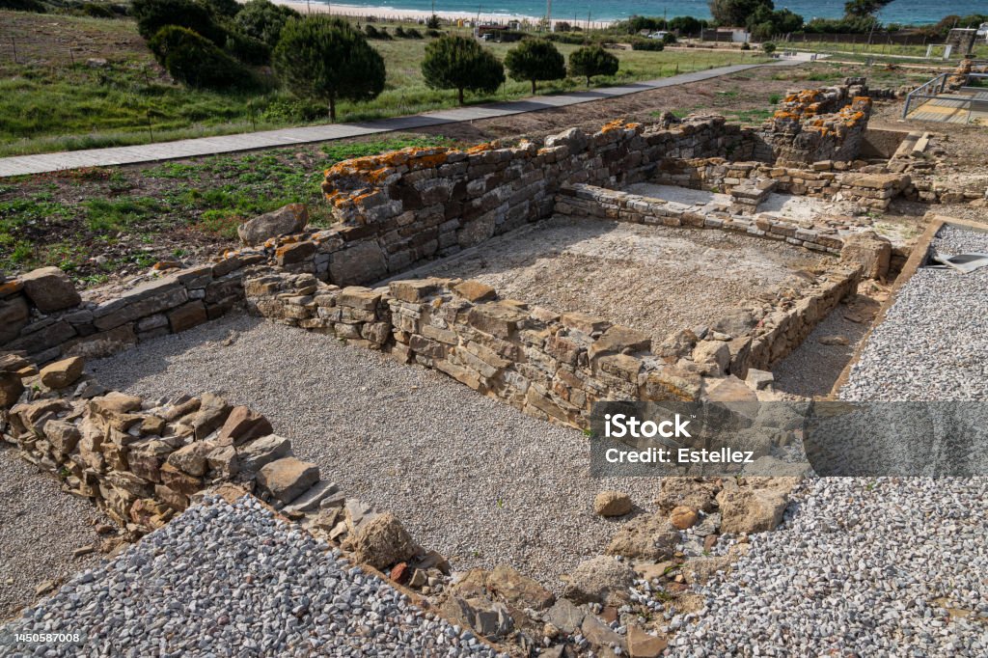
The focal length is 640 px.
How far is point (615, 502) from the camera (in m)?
5.688
